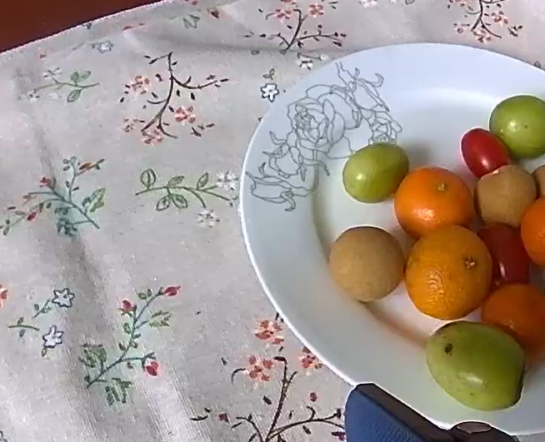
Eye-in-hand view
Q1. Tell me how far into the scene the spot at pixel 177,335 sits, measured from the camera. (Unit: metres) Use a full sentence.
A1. The spot at pixel 177,335 has a depth from the camera of 0.238 metres.

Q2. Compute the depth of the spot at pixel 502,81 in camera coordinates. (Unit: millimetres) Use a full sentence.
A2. The estimated depth of the spot at pixel 502,81 from the camera is 310 millimetres.

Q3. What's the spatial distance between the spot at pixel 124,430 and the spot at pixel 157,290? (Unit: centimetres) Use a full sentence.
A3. The real-world distance between the spot at pixel 124,430 and the spot at pixel 157,290 is approximately 6.1 centimetres.

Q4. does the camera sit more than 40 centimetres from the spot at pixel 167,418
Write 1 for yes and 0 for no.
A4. 0

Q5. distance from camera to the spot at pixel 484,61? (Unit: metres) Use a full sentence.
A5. Measured from the camera, the spot at pixel 484,61 is 0.316 metres away.

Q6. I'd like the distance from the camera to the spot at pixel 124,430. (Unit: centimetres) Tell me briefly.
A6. The depth of the spot at pixel 124,430 is 21.4 centimetres.

